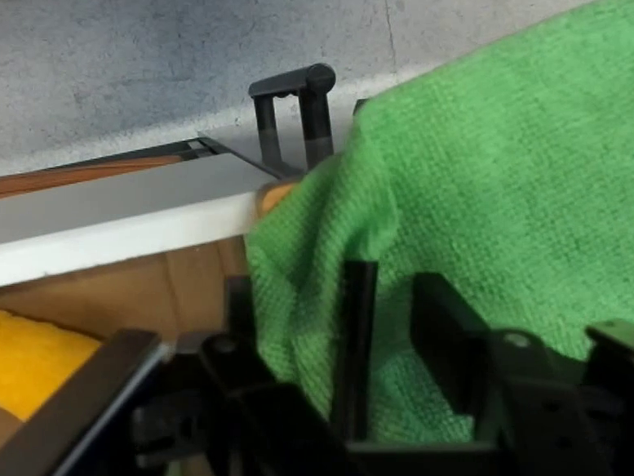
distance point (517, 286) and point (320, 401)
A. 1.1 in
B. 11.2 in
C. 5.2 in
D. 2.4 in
D. 2.4 in

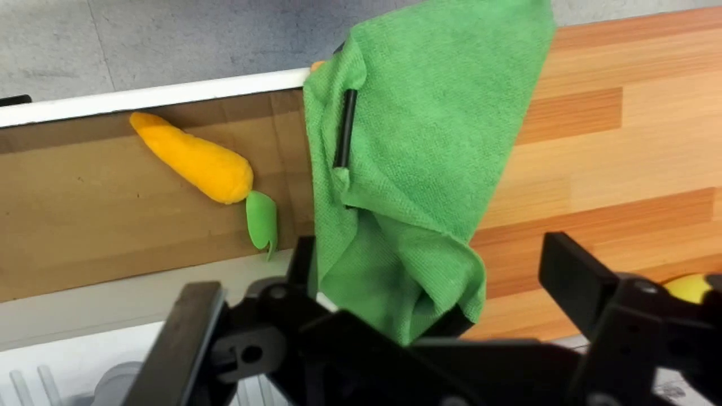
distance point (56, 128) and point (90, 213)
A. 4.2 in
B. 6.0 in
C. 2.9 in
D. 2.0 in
C. 2.9 in

